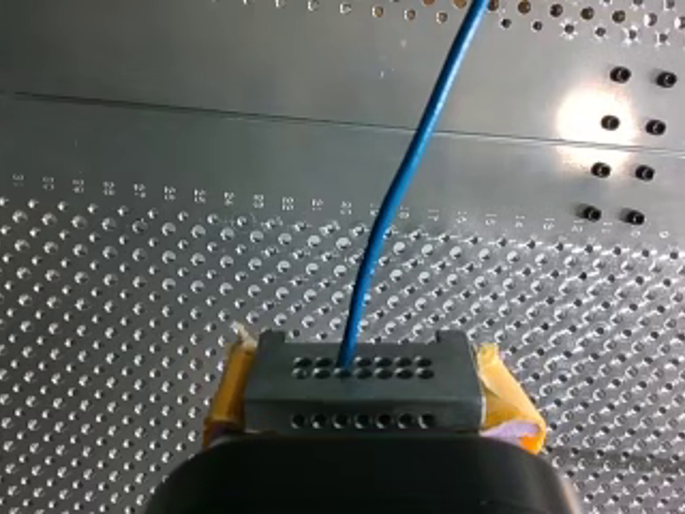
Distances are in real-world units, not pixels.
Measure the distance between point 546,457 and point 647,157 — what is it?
234 millimetres

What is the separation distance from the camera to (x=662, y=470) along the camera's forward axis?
19.56 inches

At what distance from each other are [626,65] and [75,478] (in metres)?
0.494

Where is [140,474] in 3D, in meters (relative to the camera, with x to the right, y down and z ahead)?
(-0.158, 0.169, 0.502)

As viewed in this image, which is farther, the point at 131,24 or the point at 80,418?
the point at 80,418

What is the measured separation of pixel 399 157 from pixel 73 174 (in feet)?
0.713

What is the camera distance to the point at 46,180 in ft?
1.433

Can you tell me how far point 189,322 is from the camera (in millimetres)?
464

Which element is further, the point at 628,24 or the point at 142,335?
the point at 142,335

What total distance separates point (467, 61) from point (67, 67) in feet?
0.833

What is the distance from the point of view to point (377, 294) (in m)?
0.457

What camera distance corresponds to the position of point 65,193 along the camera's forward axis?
439 mm

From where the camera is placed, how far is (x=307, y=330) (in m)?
0.466

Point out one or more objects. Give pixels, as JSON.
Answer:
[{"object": "grey hole-dotted block", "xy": [360, 395]}]

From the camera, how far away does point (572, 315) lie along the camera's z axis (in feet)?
1.513

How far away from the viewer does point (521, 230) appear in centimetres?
44.4

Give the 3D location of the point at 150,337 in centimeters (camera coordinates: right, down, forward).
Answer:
(-13.9, 5.8, 46.8)
